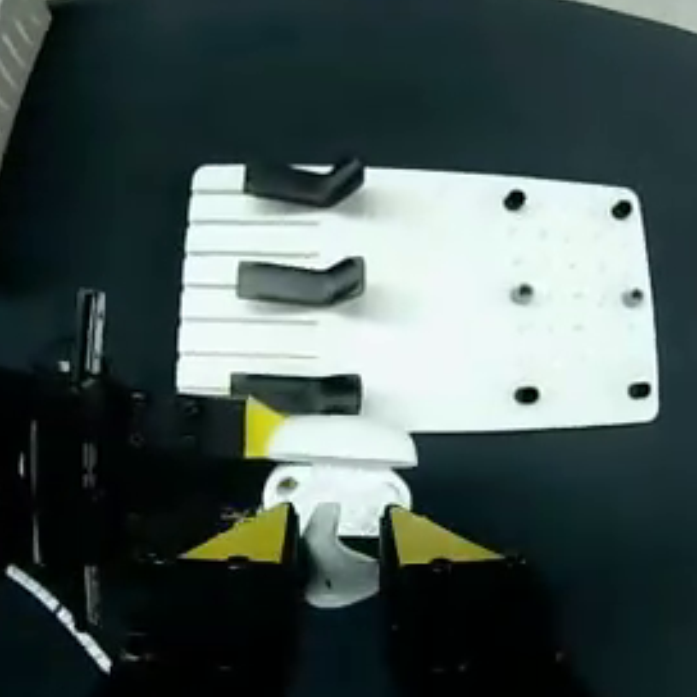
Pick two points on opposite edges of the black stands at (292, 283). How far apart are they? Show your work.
Actual size ~ 6.8 cm
Edge pixels: (236, 286), (364, 280)
Size in the image = sqrt((364 - 236)**2 + (286 - 280)**2) = 128 px
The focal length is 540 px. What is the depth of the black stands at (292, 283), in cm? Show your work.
Depth = focal length * actual size / size in the image = 540 * 6.8 / 128 = 28.7 cm
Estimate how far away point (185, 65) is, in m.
0.351
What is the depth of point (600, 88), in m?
0.361
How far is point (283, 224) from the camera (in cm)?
31.9
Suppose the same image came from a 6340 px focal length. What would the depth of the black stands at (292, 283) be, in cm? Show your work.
Depth = focal length * actual size / size in the image = 6340 * 6.8 / 128 = 336.8 cm
